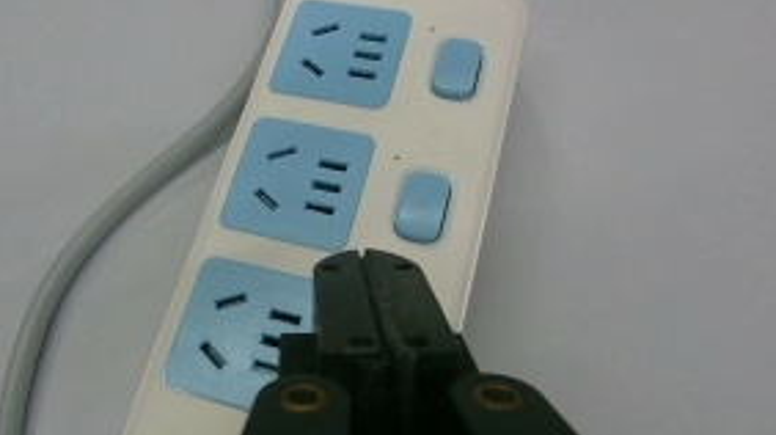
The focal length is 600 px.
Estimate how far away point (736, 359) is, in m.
0.153
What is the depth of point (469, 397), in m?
0.072
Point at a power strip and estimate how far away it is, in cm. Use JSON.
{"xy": [367, 139], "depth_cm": 15.7}
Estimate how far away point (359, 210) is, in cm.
15.1
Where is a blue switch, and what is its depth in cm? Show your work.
Location: (422, 216)
Edges: (401, 203), (444, 212)
Size in the image = √((444 − 401)² + (212 − 203)²) = 44 px
Actual size ≈ 1.1 cm
Distance from the camera = focal length × actual size ÷ size in the image = 600 × 1.1 ÷ 44 = 15.0 cm
